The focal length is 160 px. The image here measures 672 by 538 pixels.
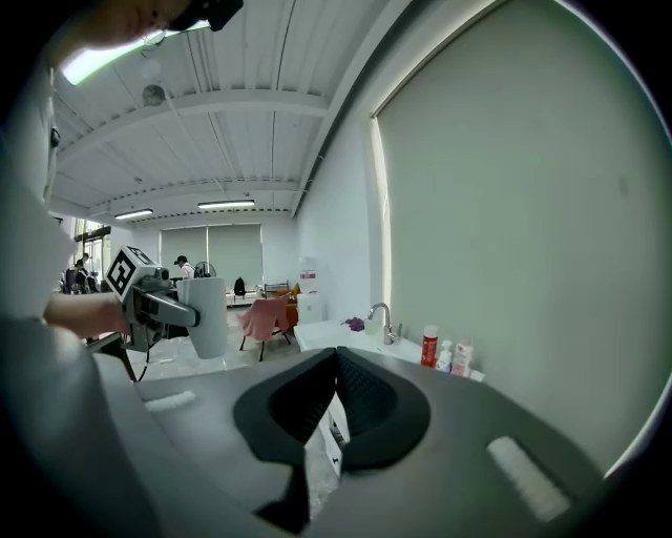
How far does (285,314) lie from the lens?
2.298m

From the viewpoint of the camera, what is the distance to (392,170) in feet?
3.334

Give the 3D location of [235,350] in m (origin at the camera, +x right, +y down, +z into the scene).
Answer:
(-1.551, 1.284, 2.068)

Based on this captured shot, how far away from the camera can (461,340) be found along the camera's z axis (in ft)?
1.502

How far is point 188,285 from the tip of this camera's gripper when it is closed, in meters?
0.211

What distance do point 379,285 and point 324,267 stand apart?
1.057m

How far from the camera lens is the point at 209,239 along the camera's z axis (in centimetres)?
398.2

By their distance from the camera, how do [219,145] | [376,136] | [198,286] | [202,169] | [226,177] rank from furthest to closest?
[226,177] → [202,169] → [219,145] → [376,136] → [198,286]

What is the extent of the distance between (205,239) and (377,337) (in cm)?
523.6

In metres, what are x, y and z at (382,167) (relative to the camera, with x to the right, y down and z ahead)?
(0.369, -0.786, 1.099)

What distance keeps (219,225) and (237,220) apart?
576mm

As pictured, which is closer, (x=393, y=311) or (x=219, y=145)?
(x=393, y=311)

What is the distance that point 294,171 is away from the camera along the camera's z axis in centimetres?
262.0

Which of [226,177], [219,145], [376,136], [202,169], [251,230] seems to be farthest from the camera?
[251,230]

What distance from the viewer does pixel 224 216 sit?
4084mm

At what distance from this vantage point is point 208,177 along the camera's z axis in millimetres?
2225

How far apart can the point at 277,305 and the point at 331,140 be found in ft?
7.303

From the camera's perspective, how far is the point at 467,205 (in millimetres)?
572

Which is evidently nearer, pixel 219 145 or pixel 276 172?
pixel 219 145

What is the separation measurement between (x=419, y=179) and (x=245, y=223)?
4845 millimetres

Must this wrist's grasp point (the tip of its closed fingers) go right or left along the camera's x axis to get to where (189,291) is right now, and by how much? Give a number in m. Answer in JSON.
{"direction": "left", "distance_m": 0.195}

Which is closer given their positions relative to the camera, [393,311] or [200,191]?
[393,311]

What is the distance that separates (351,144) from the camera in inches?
47.50

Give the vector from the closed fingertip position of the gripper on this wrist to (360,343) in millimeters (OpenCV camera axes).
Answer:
(160, 409, 808)

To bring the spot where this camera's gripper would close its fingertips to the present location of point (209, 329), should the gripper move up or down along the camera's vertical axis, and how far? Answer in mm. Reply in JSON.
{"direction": "down", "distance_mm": 36}

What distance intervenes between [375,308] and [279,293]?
3900mm

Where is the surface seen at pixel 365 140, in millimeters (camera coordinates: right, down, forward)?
(243, -1025, 1065)
